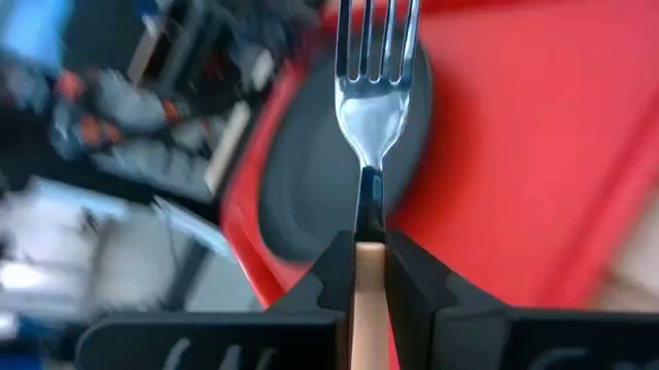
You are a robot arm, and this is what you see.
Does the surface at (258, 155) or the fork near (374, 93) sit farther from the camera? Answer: the surface at (258, 155)
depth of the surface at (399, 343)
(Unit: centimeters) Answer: 7.7 cm
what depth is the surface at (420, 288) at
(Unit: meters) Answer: 0.065 m
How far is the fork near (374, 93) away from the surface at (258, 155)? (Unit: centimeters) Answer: 41.5 cm
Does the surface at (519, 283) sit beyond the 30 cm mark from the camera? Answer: no
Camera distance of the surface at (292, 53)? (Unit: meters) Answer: 0.459 m
